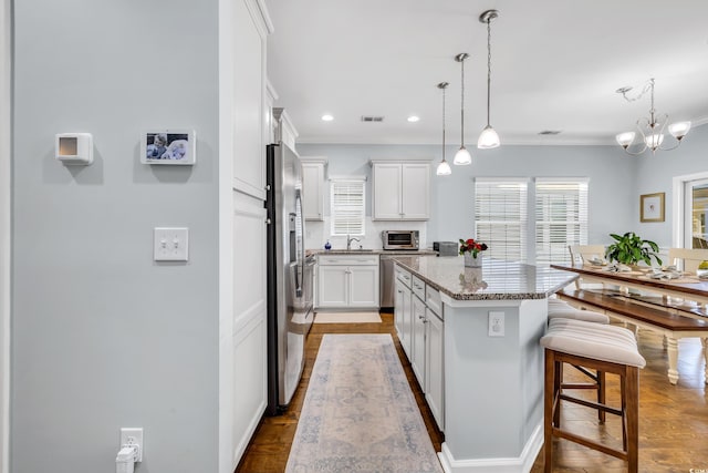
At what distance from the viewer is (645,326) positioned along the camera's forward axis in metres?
2.69

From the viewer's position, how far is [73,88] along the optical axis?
4.25 feet

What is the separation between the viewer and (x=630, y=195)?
19.3 feet

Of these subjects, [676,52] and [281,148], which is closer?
[281,148]

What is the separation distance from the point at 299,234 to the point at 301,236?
0.27 ft

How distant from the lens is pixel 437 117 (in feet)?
15.5

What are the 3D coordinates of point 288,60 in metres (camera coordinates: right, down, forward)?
(-0.62, -1.67, 3.12)

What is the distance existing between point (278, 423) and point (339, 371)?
85 cm

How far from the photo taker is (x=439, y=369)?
73.8 inches

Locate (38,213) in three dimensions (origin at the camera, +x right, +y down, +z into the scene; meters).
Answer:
(-1.24, -0.09, 1.29)

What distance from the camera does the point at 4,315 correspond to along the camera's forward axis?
1.27m

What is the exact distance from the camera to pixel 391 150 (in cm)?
578

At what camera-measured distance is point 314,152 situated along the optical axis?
18.8 feet

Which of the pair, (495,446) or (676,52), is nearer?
(495,446)

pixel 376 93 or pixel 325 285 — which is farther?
pixel 325 285

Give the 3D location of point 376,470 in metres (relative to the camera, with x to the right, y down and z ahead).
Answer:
(0.12, 1.21, 1.71)

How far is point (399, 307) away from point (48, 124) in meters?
2.93

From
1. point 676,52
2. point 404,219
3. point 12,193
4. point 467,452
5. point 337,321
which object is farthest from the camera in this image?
point 404,219

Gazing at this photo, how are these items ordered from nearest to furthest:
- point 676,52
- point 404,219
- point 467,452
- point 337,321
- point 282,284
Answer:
point 467,452 → point 282,284 → point 676,52 → point 337,321 → point 404,219

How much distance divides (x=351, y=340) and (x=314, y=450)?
1.90m

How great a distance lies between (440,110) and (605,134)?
3278 mm

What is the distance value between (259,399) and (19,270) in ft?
4.51

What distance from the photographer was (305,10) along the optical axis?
2412mm
